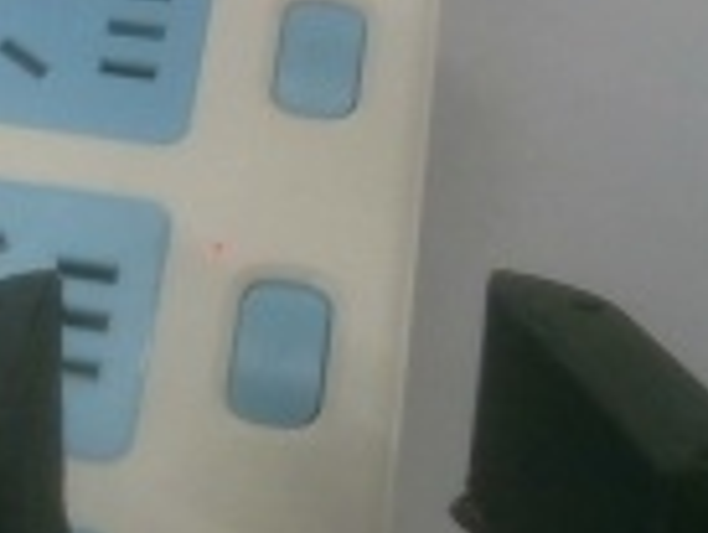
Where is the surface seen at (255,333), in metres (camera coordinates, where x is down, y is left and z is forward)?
(0.008, 0.012, 0.138)

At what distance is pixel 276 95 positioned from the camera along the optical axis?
15.1cm

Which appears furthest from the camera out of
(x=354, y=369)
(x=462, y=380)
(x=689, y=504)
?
(x=462, y=380)

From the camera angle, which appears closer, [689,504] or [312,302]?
[689,504]

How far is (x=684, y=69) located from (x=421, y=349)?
6.7 cm

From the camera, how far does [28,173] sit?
14.0cm

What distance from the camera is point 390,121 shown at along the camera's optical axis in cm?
15.2

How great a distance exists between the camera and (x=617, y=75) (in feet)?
0.639

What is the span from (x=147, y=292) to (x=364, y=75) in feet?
0.140

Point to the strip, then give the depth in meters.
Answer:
[116,54], 0.149 meters

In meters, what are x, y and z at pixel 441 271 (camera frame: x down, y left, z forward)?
(0.001, -0.013, 0.177)

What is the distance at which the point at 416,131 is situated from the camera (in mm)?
153

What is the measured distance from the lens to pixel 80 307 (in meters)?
0.135

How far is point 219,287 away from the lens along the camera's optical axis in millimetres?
139

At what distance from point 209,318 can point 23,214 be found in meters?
0.027

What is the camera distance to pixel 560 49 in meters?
0.195

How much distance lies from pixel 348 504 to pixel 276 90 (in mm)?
55
